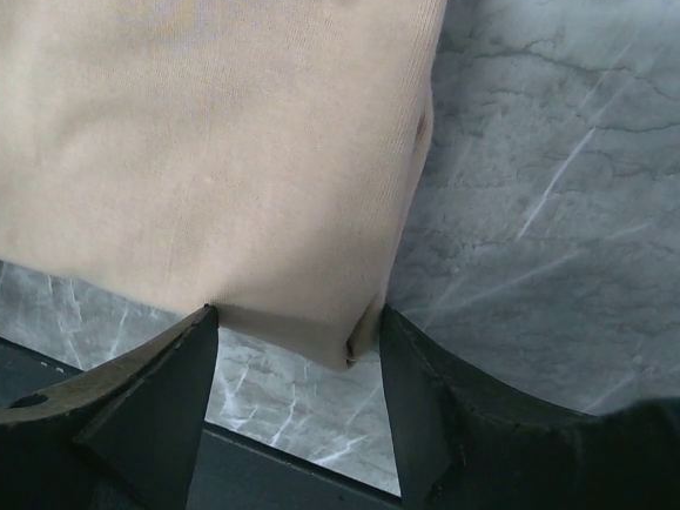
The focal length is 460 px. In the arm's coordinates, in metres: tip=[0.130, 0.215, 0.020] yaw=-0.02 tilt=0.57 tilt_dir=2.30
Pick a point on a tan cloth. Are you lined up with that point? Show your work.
Tan cloth: at (180, 147)
Spot straight below the gripper: (296, 320)
Gap right in the picture ≈ -0.038 m
Gap up in the picture ≈ 0.052 m
Picture right, in the arm's axes = (cos(yaw), sin(yaw)) = (cos(-0.02), sin(-0.02)) = (1.000, -0.020)
Picture up, in the arm's axes = (-sin(yaw), cos(yaw)) = (0.020, 1.000)
Move = gap right × picture right + gap up × picture up = -0.038 × (1.000, -0.020) + 0.052 × (0.020, 1.000) = (-0.037, 0.053) m
New position = tip + move = (0.130, 0.215) + (-0.037, 0.053) = (0.093, 0.268) m
Length of the move = √((-0.037)² + 0.053²) = 0.065 m
Lined up (within 0.02 m)? 0.065 ≥ 0.02, so no
